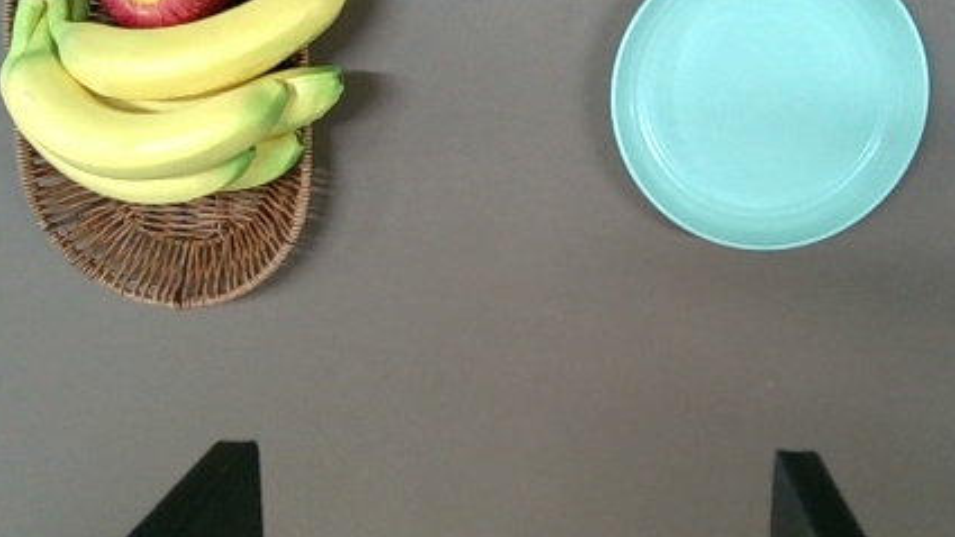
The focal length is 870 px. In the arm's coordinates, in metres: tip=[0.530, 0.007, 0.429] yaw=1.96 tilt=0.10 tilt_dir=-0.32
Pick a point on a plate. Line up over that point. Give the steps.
Plate: pixel (769, 75)
Where the gripper would land: (600, 155)
Gap right in the picture ≈ 0.111 m
Gap up in the picture ≈ 0.052 m
Picture right, in the arm's axes = (cos(yaw), sin(yaw)) = (cos(1.96), sin(1.96)) = (-0.379, 0.925)
Picture up, in the arm's axes = (-sin(yaw), cos(yaw)) = (-0.925, -0.379)
Move = gap right · picture right + gap up · picture up = 0.111 · (-0.379, 0.925) + 0.052 · (-0.925, -0.379) = (-0.090, 0.083) m
Goal = tip + move = (0.530, 0.007) + (-0.090, 0.083) = (0.440, 0.090) m
Distance to move = √((-0.090)² + 0.083²) = 0.122 m
Lined up before moving (within 0.02 m)? 0.122 ≥ 0.02, so no
